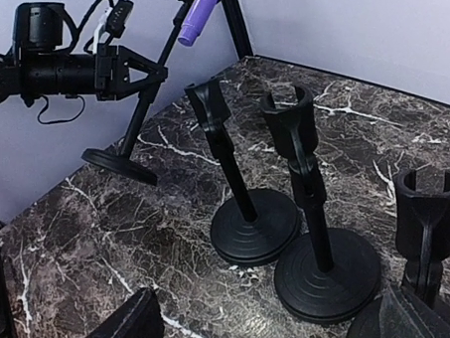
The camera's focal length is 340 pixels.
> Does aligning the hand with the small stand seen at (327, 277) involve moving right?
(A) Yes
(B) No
(A)
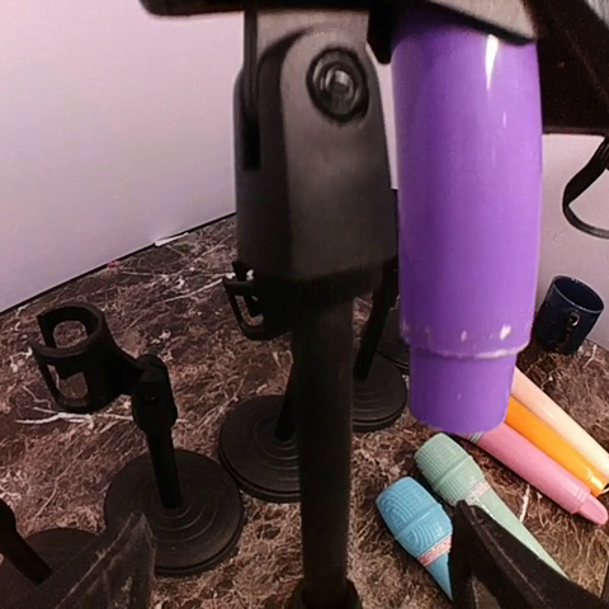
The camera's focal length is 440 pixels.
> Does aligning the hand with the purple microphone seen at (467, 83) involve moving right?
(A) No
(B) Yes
(B)
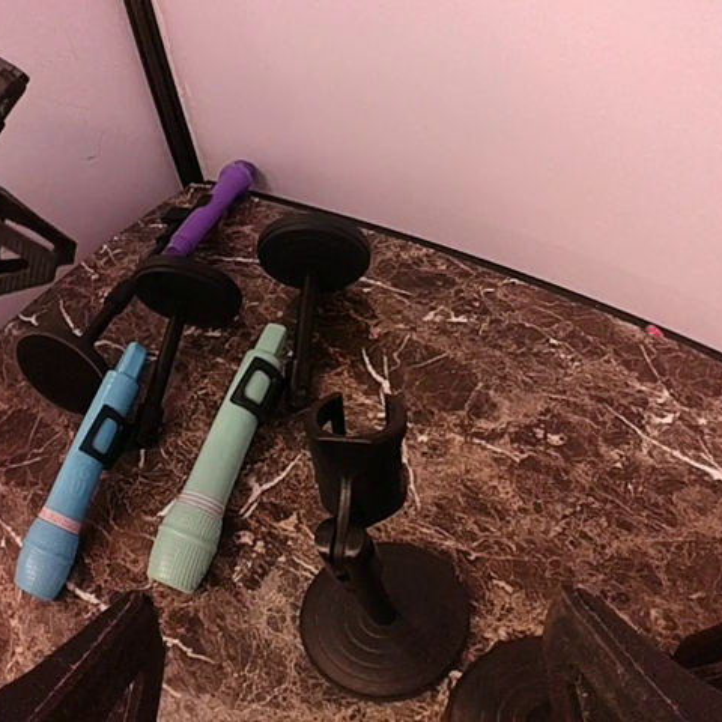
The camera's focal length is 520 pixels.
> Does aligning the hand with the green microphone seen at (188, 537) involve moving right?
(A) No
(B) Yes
(A)
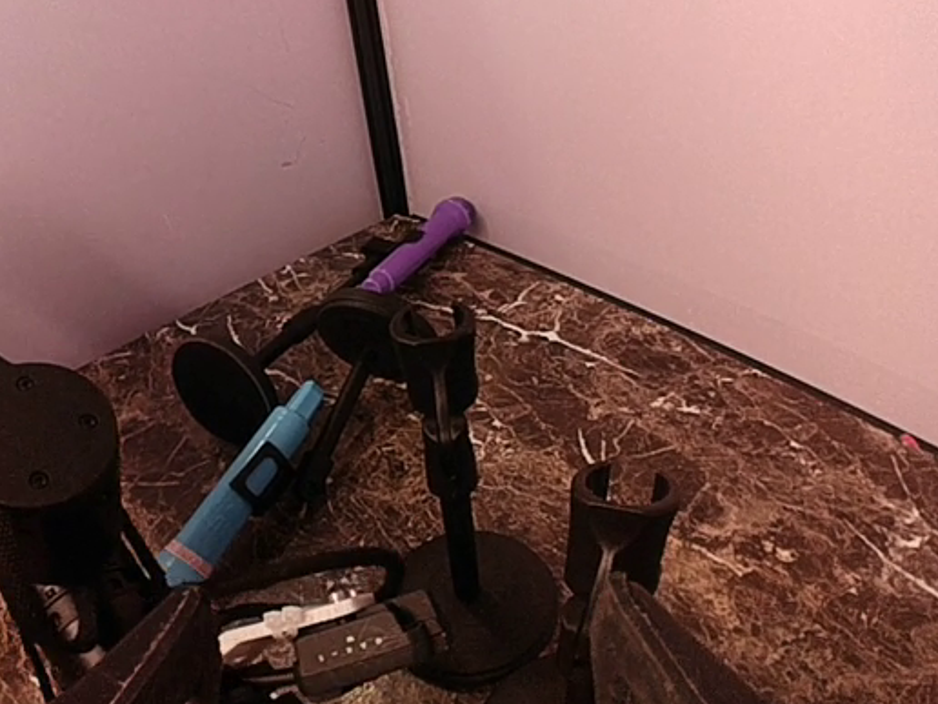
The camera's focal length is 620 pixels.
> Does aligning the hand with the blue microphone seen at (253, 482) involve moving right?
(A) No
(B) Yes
(A)
